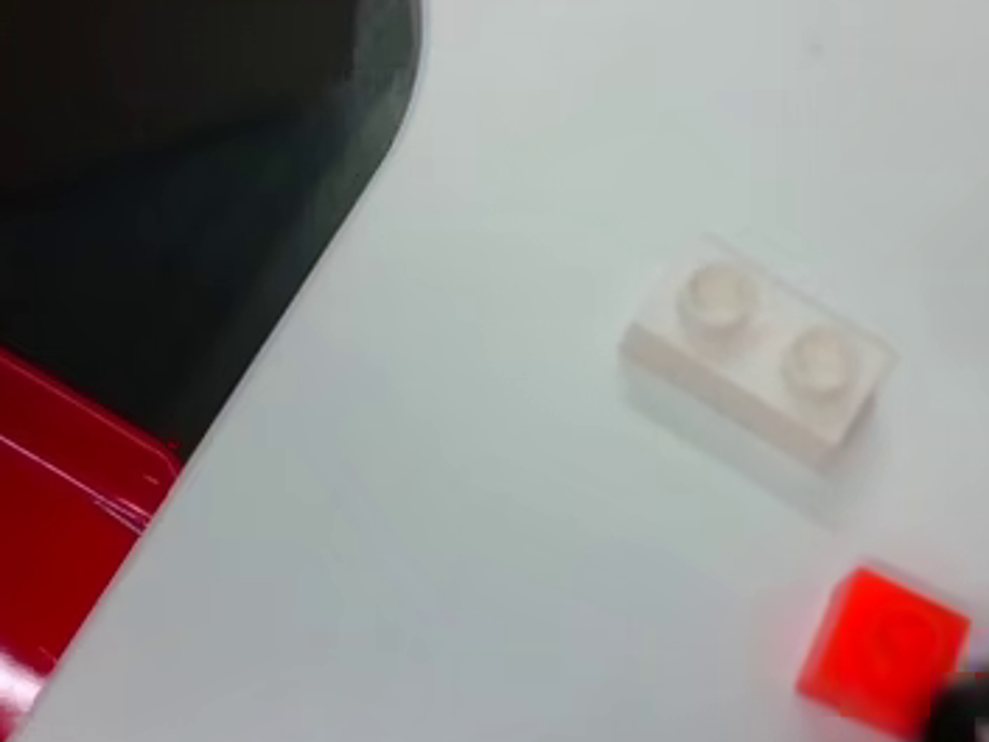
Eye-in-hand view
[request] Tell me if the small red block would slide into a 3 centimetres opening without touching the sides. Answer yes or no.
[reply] yes
